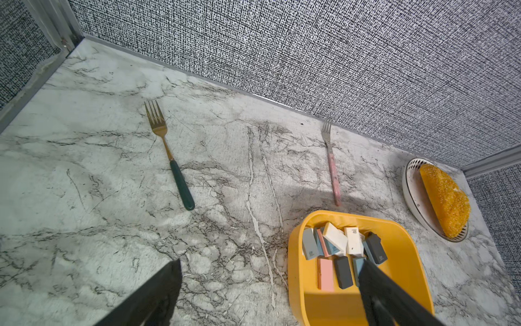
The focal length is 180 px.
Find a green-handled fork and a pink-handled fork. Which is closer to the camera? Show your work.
Green-handled fork: at (158, 125), depth ~ 31.4 cm
Pink-handled fork: at (326, 128), depth ~ 46.1 cm
Depths: 31.4 < 46.1
Closer to the camera: green-handled fork
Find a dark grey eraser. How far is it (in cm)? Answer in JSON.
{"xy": [310, 248], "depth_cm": 30.1}
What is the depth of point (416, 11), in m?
0.313
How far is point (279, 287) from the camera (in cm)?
28.3
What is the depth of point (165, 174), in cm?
29.0
